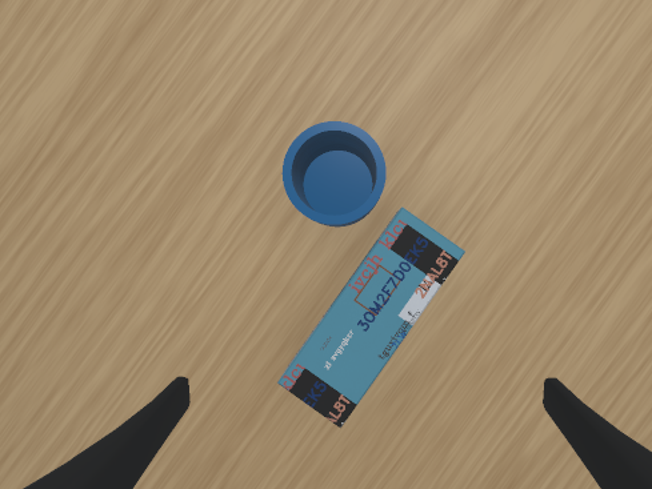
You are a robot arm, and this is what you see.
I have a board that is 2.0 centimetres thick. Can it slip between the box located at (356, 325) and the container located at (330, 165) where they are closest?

No.

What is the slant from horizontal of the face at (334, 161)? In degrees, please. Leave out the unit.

0

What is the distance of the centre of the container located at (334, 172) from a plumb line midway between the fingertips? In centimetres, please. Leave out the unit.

7.6

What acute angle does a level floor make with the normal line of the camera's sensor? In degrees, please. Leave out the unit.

85

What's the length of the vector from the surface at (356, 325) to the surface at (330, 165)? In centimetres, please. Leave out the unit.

8.5

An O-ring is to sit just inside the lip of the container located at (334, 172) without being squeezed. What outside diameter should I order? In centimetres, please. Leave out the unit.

3.8

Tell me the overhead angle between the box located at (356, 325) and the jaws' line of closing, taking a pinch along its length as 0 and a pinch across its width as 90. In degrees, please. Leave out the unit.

54

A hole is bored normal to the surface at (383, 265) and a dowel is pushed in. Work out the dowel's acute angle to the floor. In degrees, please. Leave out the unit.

90

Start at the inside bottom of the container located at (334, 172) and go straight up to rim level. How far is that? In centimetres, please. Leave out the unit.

3.3

